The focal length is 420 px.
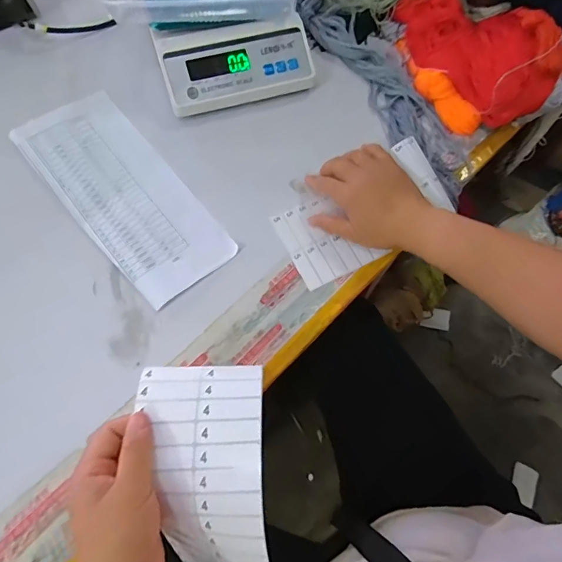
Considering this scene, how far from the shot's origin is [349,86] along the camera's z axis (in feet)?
1.83

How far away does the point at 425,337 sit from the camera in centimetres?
106.3

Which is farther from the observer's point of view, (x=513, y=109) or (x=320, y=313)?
(x=513, y=109)

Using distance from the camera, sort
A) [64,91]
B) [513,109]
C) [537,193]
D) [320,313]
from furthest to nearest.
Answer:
[537,193] > [64,91] > [513,109] > [320,313]

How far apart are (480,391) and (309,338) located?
30.38 inches

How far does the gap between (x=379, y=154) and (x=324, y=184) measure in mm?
71

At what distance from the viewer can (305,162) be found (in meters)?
0.52

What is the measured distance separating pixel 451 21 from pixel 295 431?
0.83m

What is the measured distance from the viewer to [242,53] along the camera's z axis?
1.690ft

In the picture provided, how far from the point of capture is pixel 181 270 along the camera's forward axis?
46.3cm

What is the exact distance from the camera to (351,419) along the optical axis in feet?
2.24

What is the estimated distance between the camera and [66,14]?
58.4cm

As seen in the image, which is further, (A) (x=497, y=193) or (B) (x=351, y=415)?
(A) (x=497, y=193)

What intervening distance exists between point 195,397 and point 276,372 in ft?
0.34

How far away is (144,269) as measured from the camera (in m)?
0.46

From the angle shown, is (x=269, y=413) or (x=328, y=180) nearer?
(x=328, y=180)

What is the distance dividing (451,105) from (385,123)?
8.5cm

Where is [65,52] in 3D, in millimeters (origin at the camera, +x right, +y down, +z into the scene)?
(-293, -311, 563)

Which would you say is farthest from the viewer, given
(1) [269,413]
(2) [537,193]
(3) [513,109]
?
(2) [537,193]

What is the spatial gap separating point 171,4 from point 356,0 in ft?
0.83

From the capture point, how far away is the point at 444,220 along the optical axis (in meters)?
0.41

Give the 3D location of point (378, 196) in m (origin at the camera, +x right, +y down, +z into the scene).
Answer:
(0.102, -0.089, 0.431)

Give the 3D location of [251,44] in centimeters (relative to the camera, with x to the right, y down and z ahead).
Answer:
(-3.7, -30.0, 51.4)
